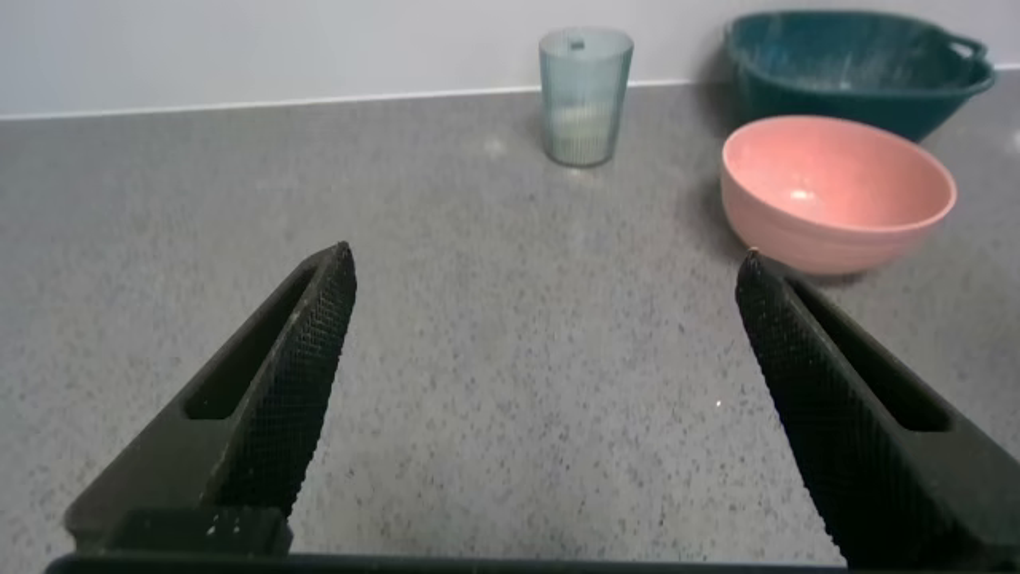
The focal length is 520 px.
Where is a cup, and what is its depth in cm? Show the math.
Pixel: (584, 96)
Endpoints: (542, 97), (623, 97)
Size in pixels = 623 − 542 = 81 px
Real size ≈ 7.3 cm
Depth = focal length × real size ÷ size in pixels = 520 × 7.3 ÷ 81 = 46.9 cm
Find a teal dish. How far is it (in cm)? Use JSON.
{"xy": [853, 67], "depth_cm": 56.6}
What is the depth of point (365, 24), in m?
0.603
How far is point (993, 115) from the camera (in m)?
0.535
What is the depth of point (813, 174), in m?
0.419
